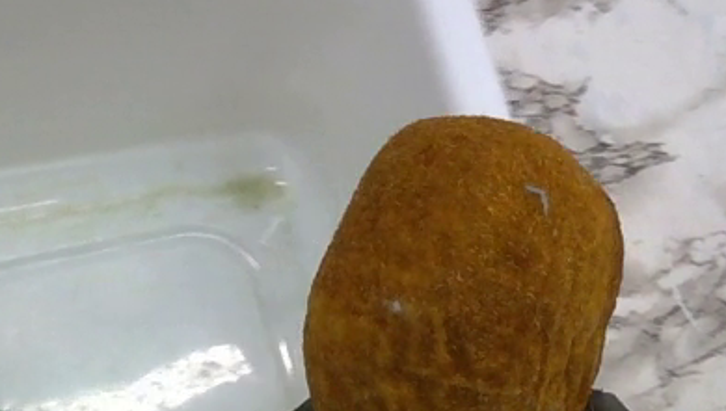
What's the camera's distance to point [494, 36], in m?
Approximately 0.389 meters.

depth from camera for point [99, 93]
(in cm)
Approximately 28.7 centimeters.

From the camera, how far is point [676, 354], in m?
Approximately 0.362 meters.

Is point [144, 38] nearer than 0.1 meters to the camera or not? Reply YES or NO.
NO.

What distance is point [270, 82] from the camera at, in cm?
Approximately 30.2 centimeters.

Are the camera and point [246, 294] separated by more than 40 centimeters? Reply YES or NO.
NO.

